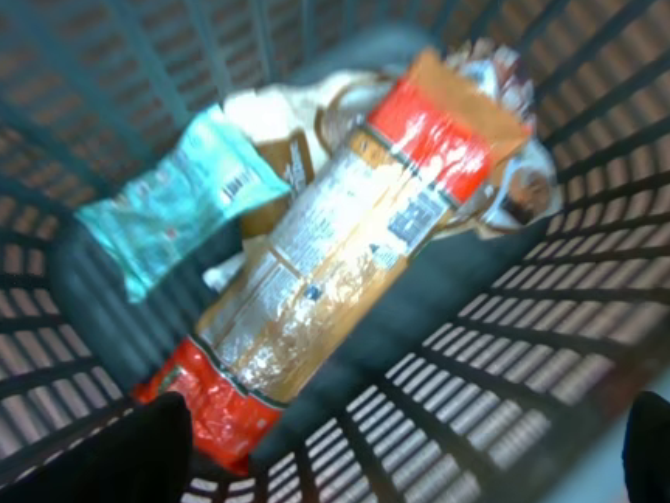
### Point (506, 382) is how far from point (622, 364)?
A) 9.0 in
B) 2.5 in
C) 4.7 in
B)

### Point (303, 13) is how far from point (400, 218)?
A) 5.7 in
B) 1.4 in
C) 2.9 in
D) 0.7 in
A)

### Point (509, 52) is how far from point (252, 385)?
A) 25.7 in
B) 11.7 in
B)

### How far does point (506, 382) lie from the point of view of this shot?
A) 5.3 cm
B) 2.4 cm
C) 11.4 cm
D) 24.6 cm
D)

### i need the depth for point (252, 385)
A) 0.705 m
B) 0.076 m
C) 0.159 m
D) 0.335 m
D)

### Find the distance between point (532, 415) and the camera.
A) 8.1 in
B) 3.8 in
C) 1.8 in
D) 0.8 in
A)

